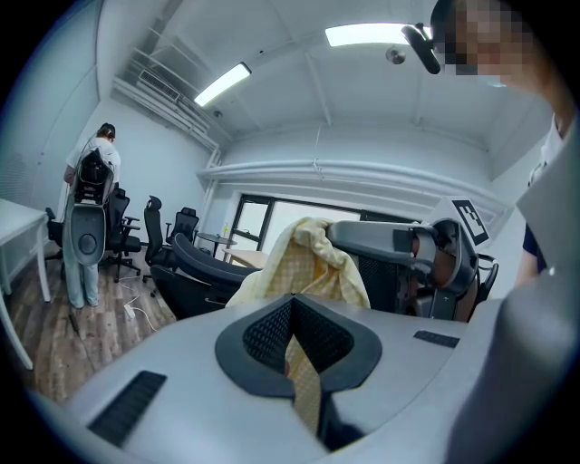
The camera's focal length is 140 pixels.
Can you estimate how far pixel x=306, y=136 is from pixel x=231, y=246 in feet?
9.7

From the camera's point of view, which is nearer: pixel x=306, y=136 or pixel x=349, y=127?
pixel x=349, y=127

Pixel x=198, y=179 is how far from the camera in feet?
10.2

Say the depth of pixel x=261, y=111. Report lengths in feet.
7.6

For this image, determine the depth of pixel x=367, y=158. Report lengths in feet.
5.8

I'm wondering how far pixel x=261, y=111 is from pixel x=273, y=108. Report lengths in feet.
1.0

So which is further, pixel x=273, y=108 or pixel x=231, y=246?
pixel x=231, y=246

